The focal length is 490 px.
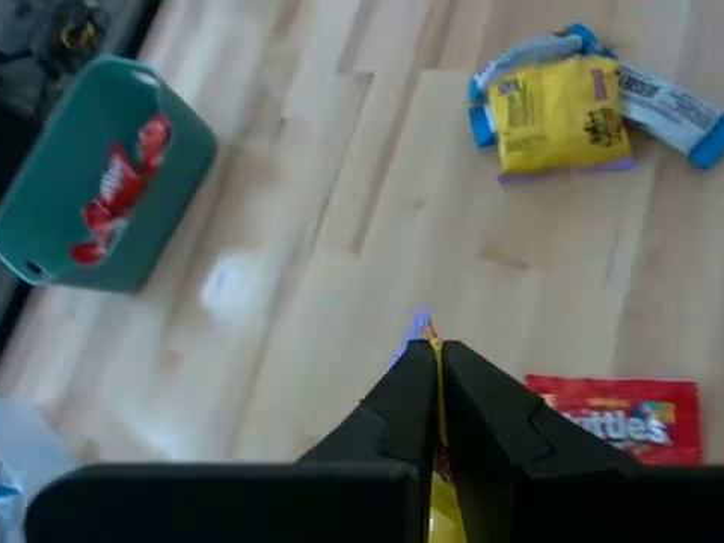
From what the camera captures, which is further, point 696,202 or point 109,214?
point 109,214

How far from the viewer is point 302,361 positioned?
350 millimetres

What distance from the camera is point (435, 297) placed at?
0.314 m

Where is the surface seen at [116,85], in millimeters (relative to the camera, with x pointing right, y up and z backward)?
(-239, 182, -492)

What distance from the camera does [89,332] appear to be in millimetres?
485

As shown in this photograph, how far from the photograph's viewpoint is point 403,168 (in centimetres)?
35.8

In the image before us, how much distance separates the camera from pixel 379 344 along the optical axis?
0.324m

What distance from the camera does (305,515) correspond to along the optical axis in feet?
0.117

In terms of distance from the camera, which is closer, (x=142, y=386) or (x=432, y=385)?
(x=432, y=385)

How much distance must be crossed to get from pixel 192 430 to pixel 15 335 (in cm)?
30.0

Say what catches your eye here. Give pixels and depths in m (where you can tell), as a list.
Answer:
- wrapper (445,522)
- red packet (616,420): 0.235 m

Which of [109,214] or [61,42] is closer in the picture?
[109,214]

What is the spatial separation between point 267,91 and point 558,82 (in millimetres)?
279

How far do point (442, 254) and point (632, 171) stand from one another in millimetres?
123

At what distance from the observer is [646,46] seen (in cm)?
29.3

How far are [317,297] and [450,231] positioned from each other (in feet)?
0.357

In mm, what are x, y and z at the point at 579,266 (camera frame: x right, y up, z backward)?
(126, 3, -273)

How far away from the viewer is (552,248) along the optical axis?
28.5cm
